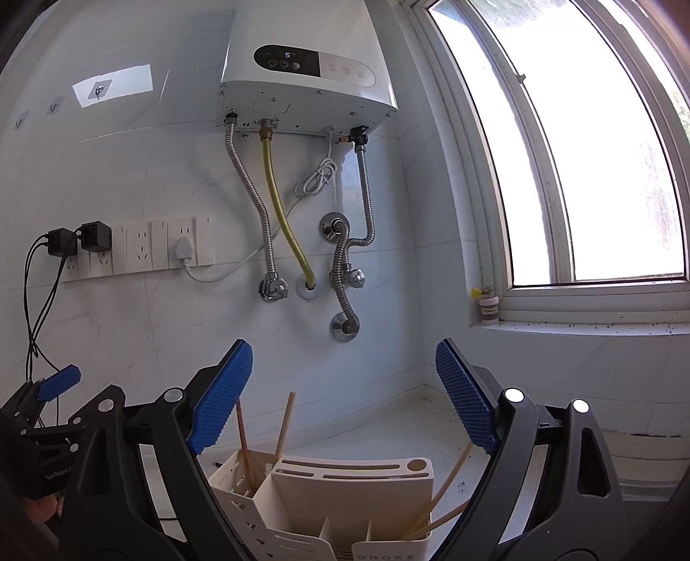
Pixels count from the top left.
What is the distance between the camera and the spot at pixel column 324, row 397 in m? Roughly is fine.
Answer:
0.52
The spot at pixel column 277, row 198 and the spot at pixel column 362, row 250: which one is nearer to the camera?
Answer:
spot at pixel column 277, row 198
If you stretched a string from the spot at pixel column 198, row 231 straight to the spot at pixel column 324, row 397, how long would it be in m? Roughly is fine.
Answer:
0.42
From where this photo was taken, how far away is the spot at pixel column 198, row 231 in m? Roughly is fine.
Answer:
0.41
Depth of the spot at pixel column 331, row 337 from the viewer in m? Roughly is fine.
Answer:
0.54
The spot at pixel column 134, row 323 — depth in m? Roughly is fine.
Answer:
0.36
How far into the scene is the spot at pixel column 372, row 94, counting from the camera in m? Roughly is fine.
Answer:
0.41
